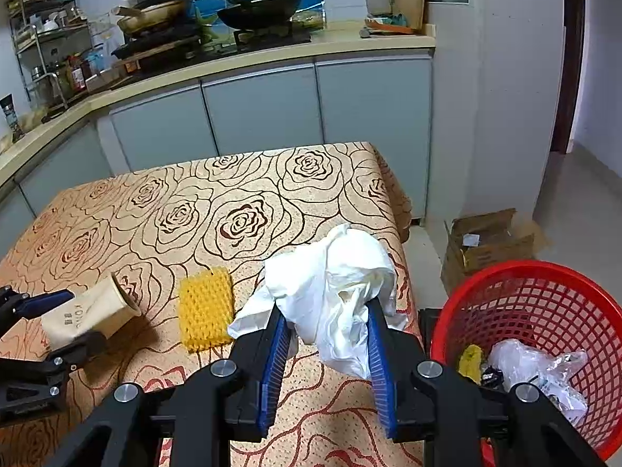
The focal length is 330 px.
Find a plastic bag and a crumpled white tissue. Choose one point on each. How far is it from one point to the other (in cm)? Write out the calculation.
Plastic bag: at (535, 363), depth ≈ 25.8 cm
Crumpled white tissue: at (335, 284), depth ≈ 11.0 cm
Gap in the image plane ≈ 23.8 cm
Depth gap = 25.8 − 11.0 = 14.8 cm
Total distance = √(gap in the image plane² + depth gap²) = √(23.8² + 14.8²) = 28.0 cm
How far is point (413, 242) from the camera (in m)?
1.312
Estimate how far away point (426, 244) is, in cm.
128.9
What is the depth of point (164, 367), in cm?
22.1
